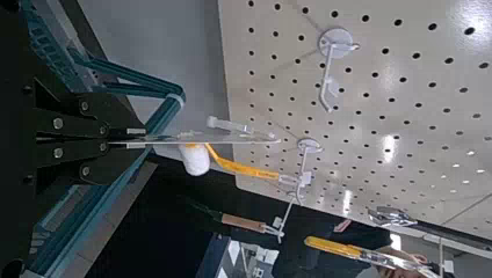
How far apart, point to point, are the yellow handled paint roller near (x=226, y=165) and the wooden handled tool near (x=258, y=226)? 17.9 centimetres
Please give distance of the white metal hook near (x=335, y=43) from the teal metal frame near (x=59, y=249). 28.7 centimetres
